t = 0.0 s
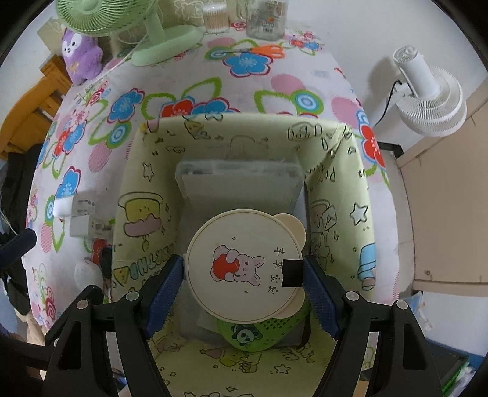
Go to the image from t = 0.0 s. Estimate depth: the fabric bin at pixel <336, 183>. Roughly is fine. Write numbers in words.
Twelve centimetres.
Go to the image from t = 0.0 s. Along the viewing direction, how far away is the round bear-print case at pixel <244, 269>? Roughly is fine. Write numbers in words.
Eleven centimetres.
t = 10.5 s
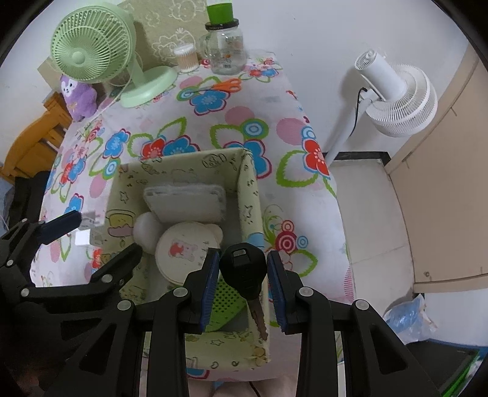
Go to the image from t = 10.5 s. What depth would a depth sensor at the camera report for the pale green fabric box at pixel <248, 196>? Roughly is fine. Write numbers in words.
Sixteen centimetres.
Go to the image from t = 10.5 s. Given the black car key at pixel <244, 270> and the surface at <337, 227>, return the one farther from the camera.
The surface at <337, 227>.
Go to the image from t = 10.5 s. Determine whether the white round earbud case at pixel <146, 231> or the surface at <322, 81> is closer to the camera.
The white round earbud case at pixel <146, 231>.
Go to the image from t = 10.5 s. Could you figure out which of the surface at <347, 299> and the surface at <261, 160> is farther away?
The surface at <261, 160>.
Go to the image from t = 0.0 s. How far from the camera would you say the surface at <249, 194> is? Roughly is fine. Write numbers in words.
Fourteen centimetres.
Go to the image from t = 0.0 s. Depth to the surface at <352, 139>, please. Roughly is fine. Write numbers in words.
Ten centimetres.
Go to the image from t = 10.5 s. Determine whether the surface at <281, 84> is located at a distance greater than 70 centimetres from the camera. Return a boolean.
False
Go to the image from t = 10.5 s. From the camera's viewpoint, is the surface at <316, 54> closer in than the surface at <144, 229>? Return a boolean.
False
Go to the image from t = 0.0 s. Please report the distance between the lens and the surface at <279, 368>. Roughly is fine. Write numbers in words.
Eleven centimetres.
